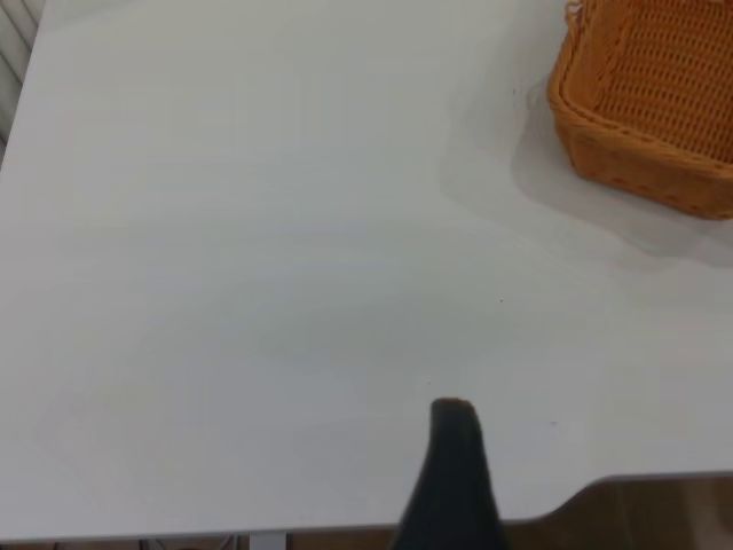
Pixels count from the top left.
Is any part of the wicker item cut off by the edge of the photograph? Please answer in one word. Yes
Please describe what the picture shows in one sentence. The picture shows a mostly bare white tabletop with a brown wicker basket partly visible at the upper right and a dark, blurred object protruding from the bottom edge.
What's the camera's distance to the brown basket at <653, 109>? Report lengths in cm. 59.5
Quick one: depth of the spot at <629, 92>? Report lengths in cm. 60.5
